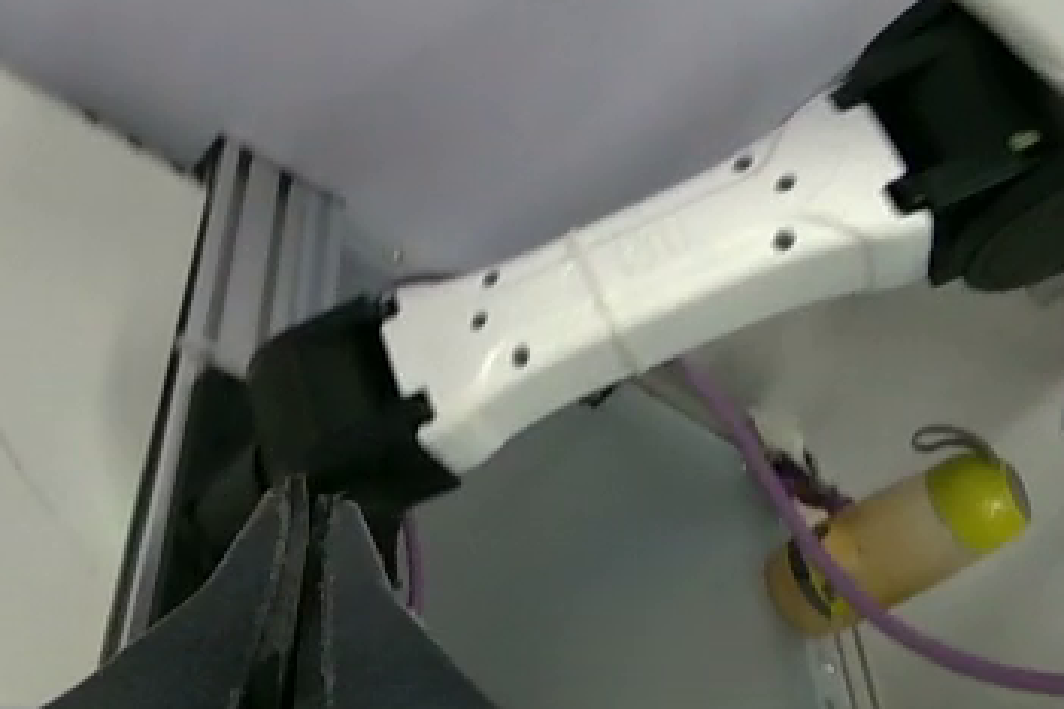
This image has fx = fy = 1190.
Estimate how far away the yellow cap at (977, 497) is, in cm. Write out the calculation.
True size ~ 5.9 cm
Edge pixels: (958, 458), (1002, 544)
Apparent size = sqrt((1002 - 958)**2 + (544 - 458)**2) = 97 px
Distance = focal length * true size / apparent size = 1190 * 5.9 / 97 = 72.4 cm
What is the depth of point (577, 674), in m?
0.68
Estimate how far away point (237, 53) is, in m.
0.69
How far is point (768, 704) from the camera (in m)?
0.77
